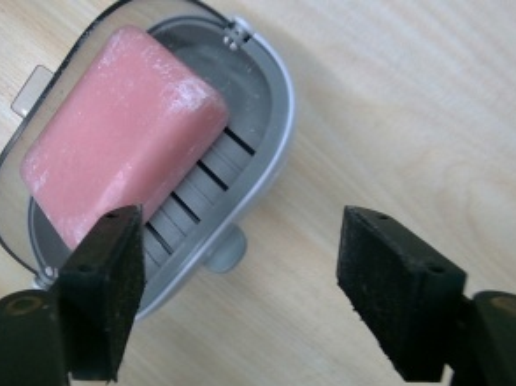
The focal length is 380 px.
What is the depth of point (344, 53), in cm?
17.4
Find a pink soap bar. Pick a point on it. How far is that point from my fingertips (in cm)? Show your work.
Where the fingertips would meet: at (240, 232), depth ≈ 11.2 cm
Pink soap bar: at (137, 123), depth ≈ 14.2 cm
Forward = object depth − fingertip depth = 14.2 − 11.2 = 3.0 cm
Right of the fingertips ≈ -3.6 cm
Down from the fingertips ≈ -3.9 cm
Straight-line distance = √(forward² + right² + down²) = √(3.0² + (-3.6)² + (-3.9)²) = 6.1 cm
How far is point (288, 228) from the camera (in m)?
0.19
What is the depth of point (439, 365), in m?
0.07
